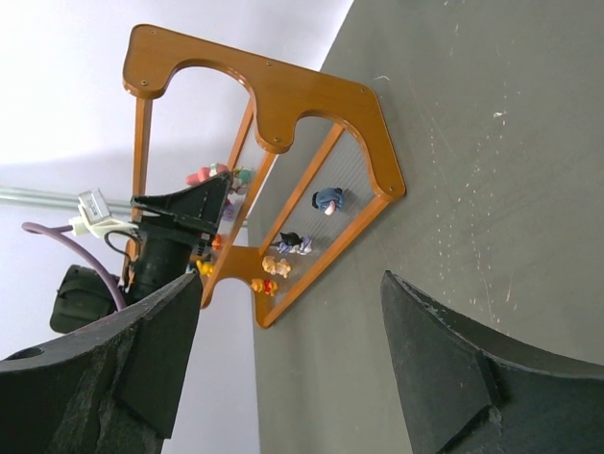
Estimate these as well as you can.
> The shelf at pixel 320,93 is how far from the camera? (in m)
0.464 m
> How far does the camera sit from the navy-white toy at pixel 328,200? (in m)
0.520 m
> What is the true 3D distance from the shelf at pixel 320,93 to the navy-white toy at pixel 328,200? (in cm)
14.0 cm
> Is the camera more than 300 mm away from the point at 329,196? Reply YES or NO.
YES
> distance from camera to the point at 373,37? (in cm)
54.4 cm
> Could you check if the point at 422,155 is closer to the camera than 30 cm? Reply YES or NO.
NO
